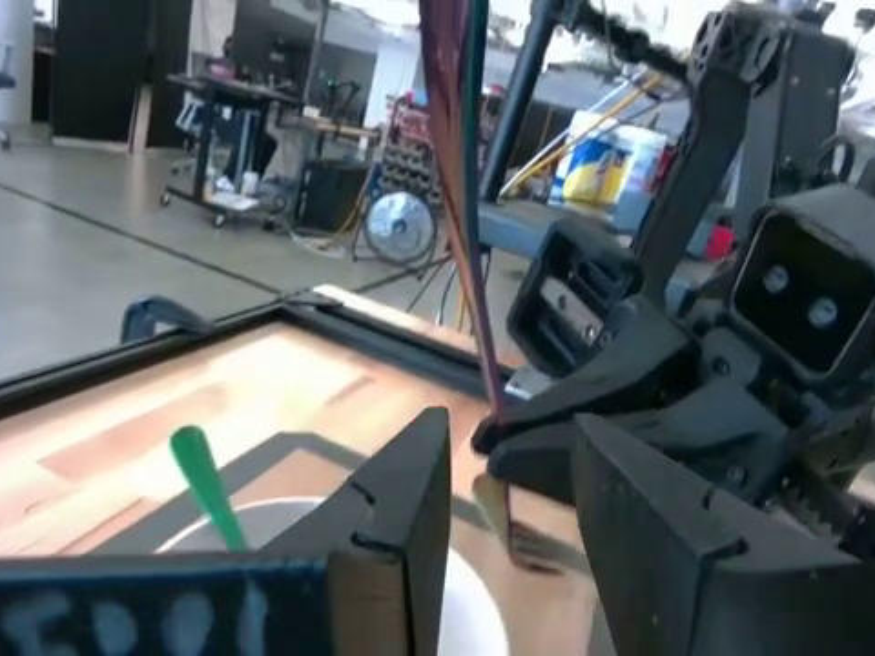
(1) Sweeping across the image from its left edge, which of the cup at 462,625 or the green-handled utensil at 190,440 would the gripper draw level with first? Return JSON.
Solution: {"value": "the green-handled utensil"}
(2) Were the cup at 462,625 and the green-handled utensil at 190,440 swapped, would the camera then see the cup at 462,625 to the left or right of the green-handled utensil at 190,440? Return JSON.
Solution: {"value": "left"}
